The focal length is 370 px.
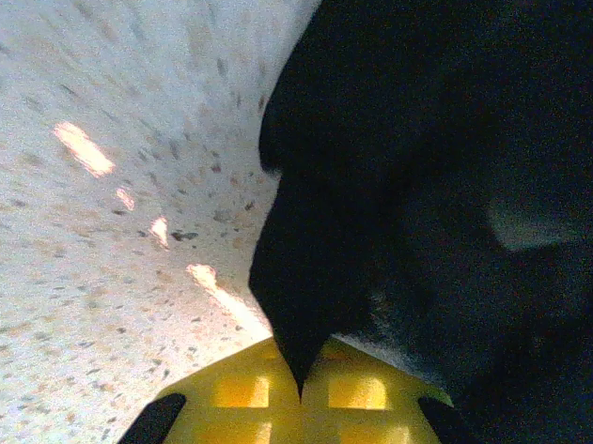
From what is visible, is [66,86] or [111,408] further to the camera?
[111,408]

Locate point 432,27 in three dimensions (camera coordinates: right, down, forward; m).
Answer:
(0.030, -0.043, 0.081)

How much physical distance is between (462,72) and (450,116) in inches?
0.41

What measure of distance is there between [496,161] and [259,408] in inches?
3.28

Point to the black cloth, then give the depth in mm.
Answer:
[409, 185], 95 mm

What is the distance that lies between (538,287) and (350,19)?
0.097 m

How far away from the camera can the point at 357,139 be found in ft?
0.281

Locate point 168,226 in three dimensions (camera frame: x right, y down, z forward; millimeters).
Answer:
(-32, 1, 93)

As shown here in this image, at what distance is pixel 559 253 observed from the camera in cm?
10.8

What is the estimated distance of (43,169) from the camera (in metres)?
0.083

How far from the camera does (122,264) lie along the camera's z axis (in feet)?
0.314

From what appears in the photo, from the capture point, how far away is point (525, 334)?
120 mm

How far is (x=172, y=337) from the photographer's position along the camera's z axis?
107mm

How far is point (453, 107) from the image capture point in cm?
8.9

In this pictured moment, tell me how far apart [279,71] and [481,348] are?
0.107 m

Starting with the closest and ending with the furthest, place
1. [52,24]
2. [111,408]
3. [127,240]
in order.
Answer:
1. [52,24]
2. [127,240]
3. [111,408]

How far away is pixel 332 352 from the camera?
0.264 feet
